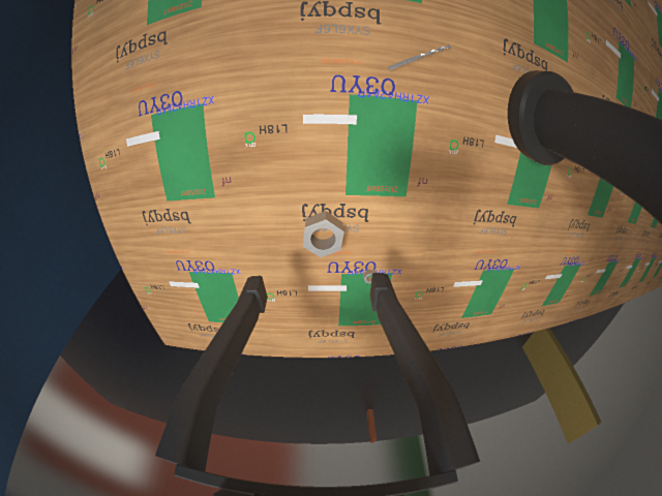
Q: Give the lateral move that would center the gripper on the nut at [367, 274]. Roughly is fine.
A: 5 cm to the right.
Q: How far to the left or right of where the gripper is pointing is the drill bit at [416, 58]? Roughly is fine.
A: 7 cm to the right.
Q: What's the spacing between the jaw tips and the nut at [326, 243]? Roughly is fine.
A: 6 cm.
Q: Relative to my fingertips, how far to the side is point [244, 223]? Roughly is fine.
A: 7 cm to the left.
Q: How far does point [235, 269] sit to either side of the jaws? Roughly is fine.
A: 9 cm to the left.
